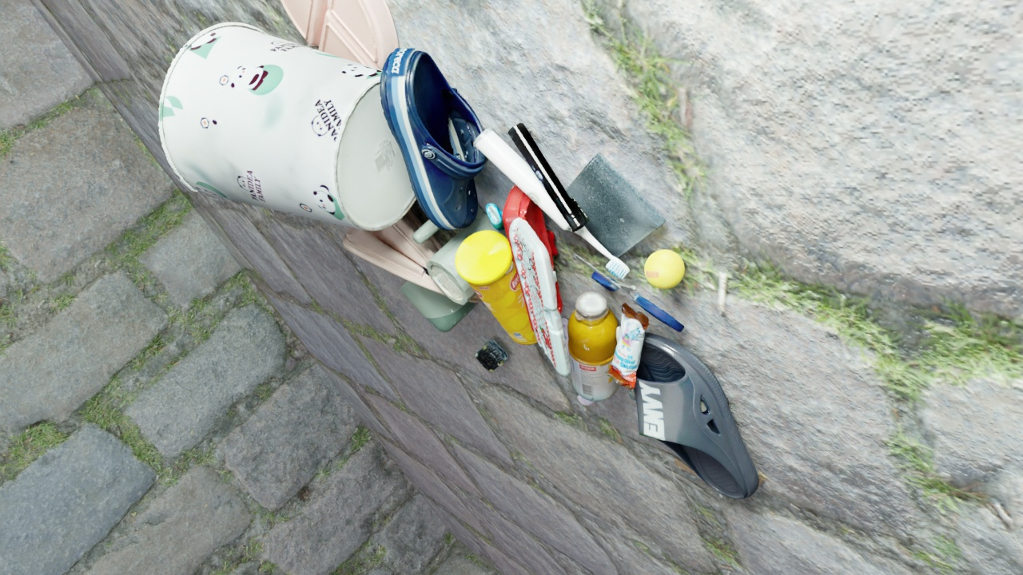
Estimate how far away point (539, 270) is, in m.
0.835
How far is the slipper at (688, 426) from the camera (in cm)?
90.2
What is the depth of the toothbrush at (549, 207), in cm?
80.2
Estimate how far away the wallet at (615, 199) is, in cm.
77.4
